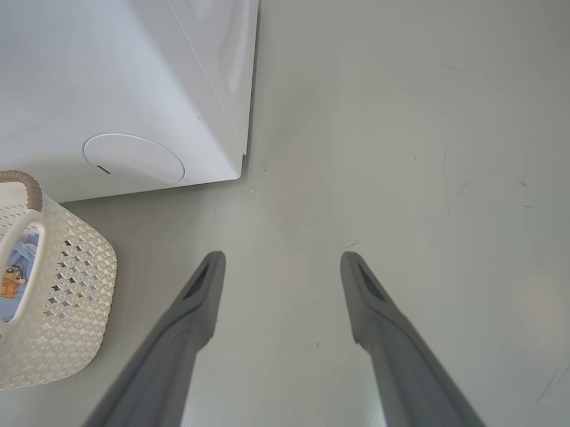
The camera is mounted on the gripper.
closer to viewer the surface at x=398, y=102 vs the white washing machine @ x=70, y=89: The white washing machine @ x=70, y=89
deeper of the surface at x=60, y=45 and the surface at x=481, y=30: The surface at x=481, y=30
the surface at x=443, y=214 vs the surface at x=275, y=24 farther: The surface at x=275, y=24
